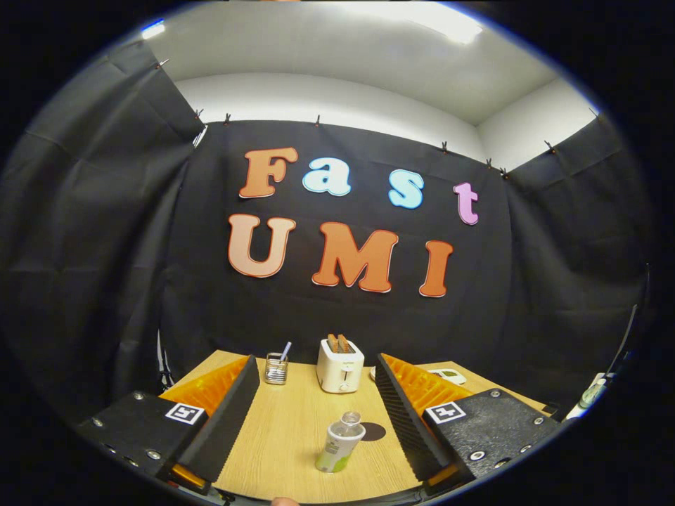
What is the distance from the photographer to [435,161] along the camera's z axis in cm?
112.7

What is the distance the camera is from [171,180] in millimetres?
834

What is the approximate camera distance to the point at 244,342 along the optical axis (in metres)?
0.85

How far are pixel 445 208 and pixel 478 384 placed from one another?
3.085 ft

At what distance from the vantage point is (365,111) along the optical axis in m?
1.34

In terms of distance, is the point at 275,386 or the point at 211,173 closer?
the point at 275,386

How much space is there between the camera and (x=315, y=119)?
1.23m

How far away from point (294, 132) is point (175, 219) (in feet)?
2.59

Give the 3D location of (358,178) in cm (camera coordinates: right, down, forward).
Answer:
(10.2, -40.1, 103.4)

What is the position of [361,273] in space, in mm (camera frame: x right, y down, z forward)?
(99, 98, 951)

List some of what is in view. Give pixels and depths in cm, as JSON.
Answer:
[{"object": "wooden table", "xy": [285, 429], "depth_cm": 36.3}]

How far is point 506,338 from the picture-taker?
0.98 metres

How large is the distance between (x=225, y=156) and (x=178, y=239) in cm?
53.1

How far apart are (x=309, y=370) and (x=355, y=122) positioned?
1583 millimetres

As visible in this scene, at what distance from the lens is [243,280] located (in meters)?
0.89

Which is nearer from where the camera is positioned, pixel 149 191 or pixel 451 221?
pixel 149 191

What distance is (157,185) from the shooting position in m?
0.74

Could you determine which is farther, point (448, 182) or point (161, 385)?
point (448, 182)
